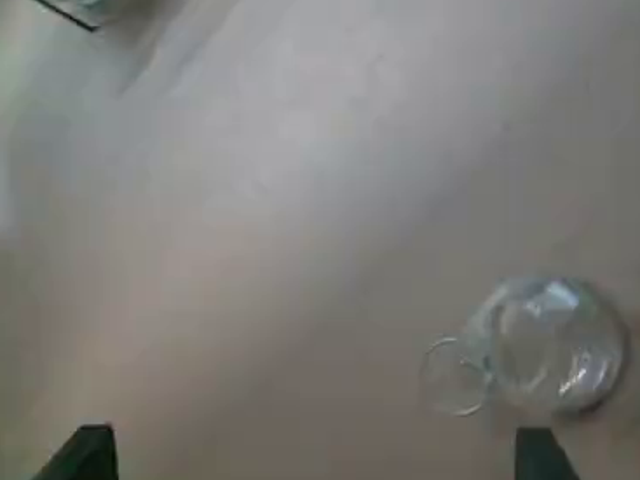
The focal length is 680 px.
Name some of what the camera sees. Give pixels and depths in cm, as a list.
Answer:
- flask [539,344]: 42.9 cm

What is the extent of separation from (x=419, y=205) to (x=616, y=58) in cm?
16.2

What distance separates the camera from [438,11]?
47.3 centimetres

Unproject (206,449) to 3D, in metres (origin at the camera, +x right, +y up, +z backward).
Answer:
(-0.095, -0.176, -0.588)

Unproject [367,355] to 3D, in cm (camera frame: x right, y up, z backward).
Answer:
(3.5, -8.4, -50.1)

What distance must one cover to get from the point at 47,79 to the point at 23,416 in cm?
35.6

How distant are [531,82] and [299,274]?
8.98 inches

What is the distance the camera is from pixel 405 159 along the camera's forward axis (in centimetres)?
48.6

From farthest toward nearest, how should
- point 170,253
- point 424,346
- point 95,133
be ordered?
1. point 95,133
2. point 170,253
3. point 424,346

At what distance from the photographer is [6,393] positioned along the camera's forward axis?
0.752 m

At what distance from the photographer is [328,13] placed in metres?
0.527

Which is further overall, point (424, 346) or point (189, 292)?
point (189, 292)

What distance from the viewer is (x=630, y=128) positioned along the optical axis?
399 mm

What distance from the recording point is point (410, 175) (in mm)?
483

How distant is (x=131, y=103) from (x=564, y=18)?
0.411m

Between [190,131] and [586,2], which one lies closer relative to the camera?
[586,2]

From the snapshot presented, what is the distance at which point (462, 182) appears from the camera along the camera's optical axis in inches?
18.15

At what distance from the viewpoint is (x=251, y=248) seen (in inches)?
22.24
